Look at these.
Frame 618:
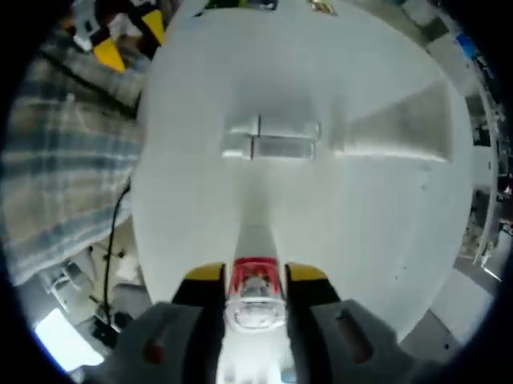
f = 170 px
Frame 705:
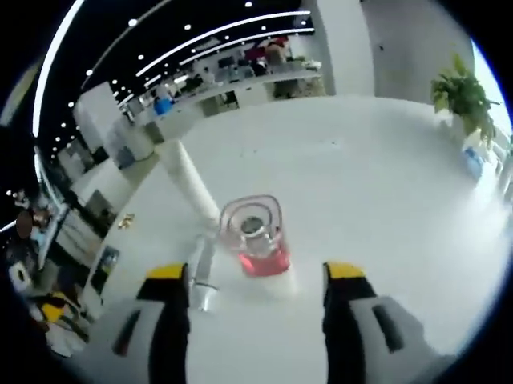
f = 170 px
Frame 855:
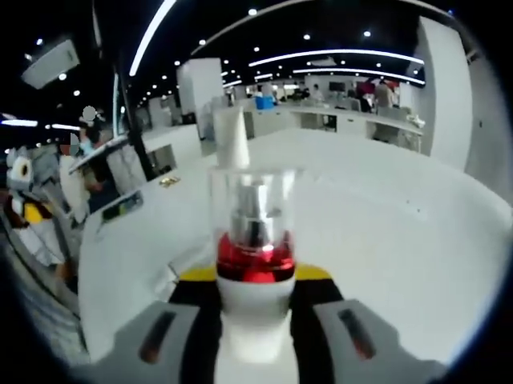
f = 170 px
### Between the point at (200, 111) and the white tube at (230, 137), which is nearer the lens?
the white tube at (230, 137)

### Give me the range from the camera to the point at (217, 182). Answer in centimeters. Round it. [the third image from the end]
24cm

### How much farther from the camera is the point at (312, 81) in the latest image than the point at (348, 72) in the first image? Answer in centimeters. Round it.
450cm

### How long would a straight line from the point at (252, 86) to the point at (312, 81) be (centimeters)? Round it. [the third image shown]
209cm

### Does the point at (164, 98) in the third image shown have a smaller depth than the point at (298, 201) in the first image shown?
nope

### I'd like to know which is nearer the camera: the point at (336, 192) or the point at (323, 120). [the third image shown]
the point at (336, 192)

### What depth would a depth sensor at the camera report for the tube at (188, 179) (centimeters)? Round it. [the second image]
23cm

